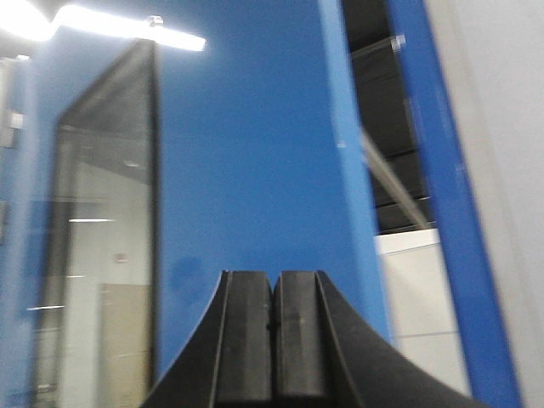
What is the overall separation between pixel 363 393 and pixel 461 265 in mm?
644

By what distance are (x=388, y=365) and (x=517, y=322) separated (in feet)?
2.045

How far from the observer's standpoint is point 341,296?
0.103m

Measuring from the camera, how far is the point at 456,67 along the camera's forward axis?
67.4 cm

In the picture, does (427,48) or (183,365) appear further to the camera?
(427,48)

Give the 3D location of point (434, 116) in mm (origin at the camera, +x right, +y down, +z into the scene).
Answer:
(281, -126, 728)

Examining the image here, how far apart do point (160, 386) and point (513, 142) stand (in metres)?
0.714

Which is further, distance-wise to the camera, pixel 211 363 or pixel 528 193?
pixel 528 193

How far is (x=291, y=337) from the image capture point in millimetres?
91

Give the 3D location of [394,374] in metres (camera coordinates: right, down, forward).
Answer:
(0.021, 0.031, 0.072)

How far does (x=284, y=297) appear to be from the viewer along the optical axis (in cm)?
10.2

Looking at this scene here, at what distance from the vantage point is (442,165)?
0.715 meters

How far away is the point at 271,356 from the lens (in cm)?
8.6

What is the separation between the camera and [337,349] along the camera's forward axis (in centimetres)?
8.1

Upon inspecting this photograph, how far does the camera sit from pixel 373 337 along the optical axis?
0.086m

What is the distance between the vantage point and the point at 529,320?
579 mm

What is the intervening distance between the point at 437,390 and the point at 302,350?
2.7 cm

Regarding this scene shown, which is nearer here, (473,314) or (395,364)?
(395,364)

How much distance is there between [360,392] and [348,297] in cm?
26.3

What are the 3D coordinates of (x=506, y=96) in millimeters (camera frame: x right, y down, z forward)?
(338, -135, 612)
